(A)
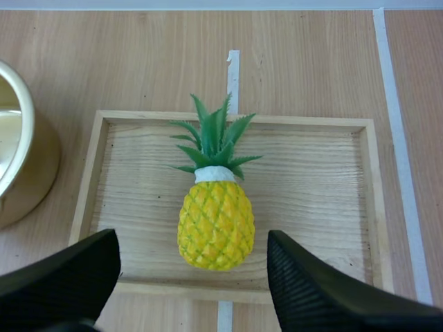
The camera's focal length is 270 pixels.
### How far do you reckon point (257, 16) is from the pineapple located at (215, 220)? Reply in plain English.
The distance is about 25.5 cm.

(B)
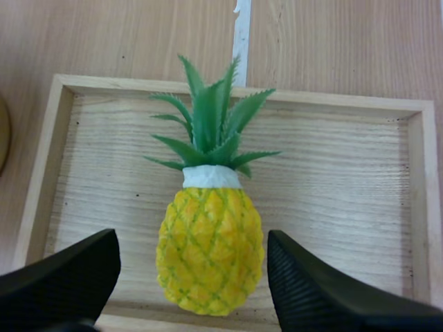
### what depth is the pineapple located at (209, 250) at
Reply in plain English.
Depth: 12.3 cm.

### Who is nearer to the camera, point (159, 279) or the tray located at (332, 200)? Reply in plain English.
Point (159, 279).

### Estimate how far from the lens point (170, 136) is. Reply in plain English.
I'd estimate 19.3 cm.

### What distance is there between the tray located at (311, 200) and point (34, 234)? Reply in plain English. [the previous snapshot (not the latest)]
About 25.9 cm apart.

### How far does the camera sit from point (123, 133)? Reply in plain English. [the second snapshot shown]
Looks like 19.5 cm.

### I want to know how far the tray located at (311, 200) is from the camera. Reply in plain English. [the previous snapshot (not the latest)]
The depth is 24.0 cm.

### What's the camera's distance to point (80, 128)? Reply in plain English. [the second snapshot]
Approximately 19.7 cm.

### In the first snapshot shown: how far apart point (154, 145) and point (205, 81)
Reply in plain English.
Best guess: 9.0 cm.

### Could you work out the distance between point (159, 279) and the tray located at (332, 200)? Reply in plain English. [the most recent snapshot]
Approximately 12.1 cm.

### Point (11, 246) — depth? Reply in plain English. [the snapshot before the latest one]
Approximately 24.8 cm.

